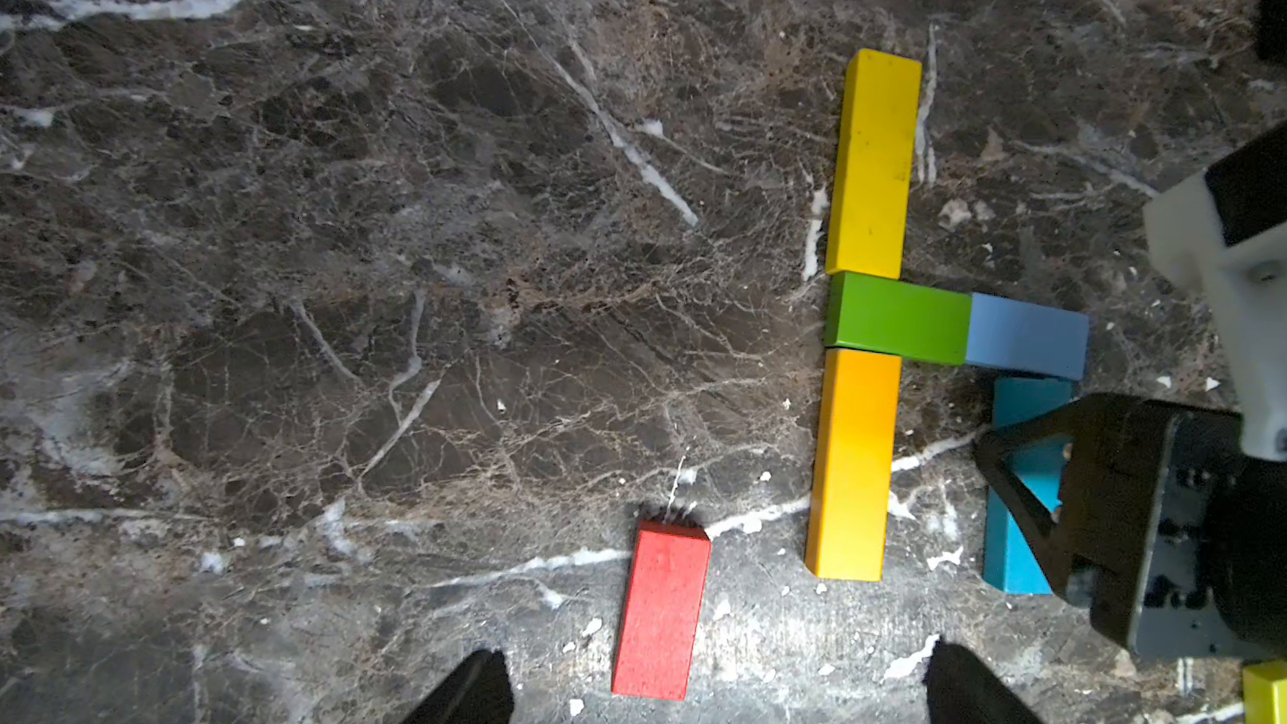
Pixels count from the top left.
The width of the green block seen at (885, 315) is 1.2 in.
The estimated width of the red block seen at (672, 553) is 1.1 in.
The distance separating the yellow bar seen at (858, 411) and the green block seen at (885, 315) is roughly 1.6 in.
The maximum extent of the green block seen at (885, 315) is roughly 2.5 in.
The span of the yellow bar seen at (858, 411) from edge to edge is 1.3 in.
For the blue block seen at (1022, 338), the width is 1.1 in.
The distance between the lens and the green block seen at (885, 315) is 9.0 in.
